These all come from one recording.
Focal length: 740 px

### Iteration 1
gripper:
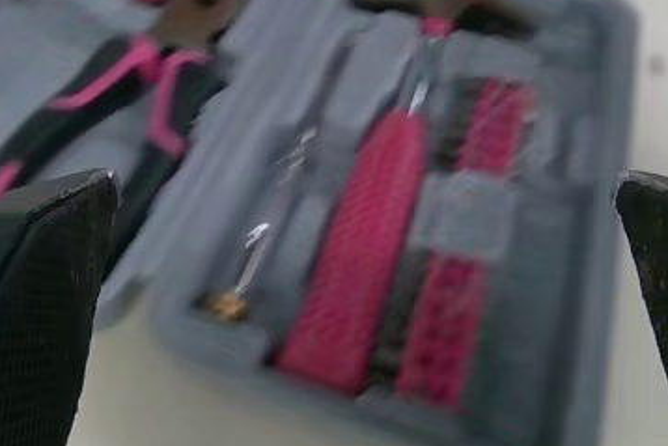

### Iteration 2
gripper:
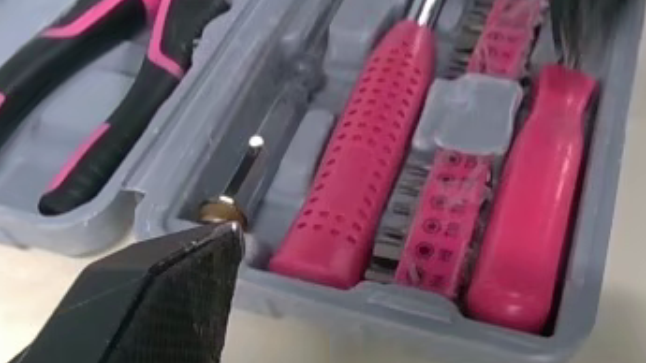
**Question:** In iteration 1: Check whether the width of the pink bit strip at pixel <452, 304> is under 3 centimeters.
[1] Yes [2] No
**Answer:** [1]

